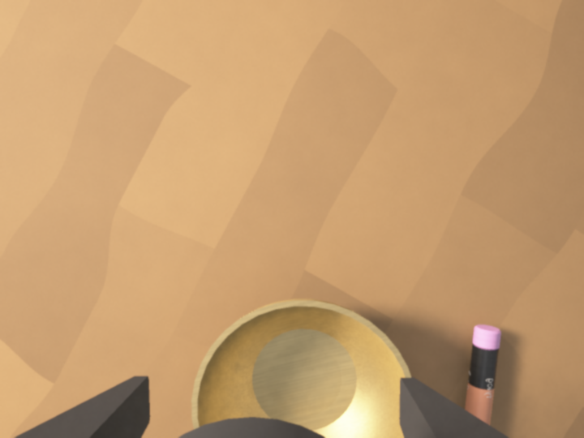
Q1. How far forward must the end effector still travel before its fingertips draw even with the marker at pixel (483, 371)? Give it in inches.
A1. 4.3 inches

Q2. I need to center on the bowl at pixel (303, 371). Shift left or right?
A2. right

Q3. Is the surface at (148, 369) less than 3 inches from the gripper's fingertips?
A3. no

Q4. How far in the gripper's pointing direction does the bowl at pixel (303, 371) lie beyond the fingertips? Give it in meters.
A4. 0.121 meters

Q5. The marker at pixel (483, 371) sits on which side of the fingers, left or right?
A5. right

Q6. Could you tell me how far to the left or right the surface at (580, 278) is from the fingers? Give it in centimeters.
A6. 17.2 centimeters right

